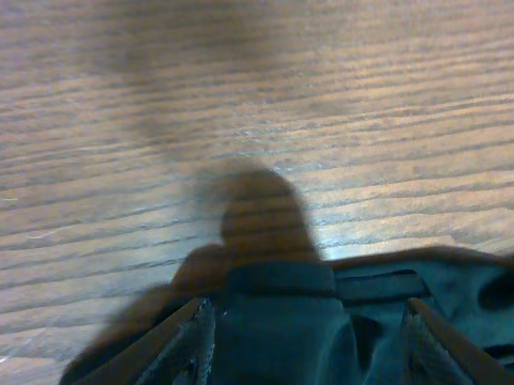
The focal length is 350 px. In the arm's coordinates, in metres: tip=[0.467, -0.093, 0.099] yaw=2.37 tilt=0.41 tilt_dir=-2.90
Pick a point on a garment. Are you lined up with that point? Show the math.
Garment: pixel (432, 321)
Spot straight below the gripper: (259, 231)
Error right in the picture ≈ 0.026 m
Error up in the picture ≈ 0.007 m (measured in the arm's xy plane; from this camera angle, the point appears below the landing spot)
Picture right, in the arm's axes = (cos(yaw), sin(yaw)) = (cos(2.37), sin(2.37)) = (-0.717, 0.697)
Picture up, in the arm's axes = (-sin(yaw), cos(yaw)) = (-0.697, -0.717)
Move = error right * picture right + error up * picture up = 0.026 * (-0.717, 0.697) + 0.007 * (-0.697, -0.717) = (-0.024, 0.013) m
Target = tip + move = (0.467, -0.093) + (-0.024, 0.013) = (0.443, -0.080) m
Distance to move = sqrt((-0.024)^2 + 0.013^2) = 0.027 m
Lined up (within 0.02 m)? 0.027 >= 0.02, so no
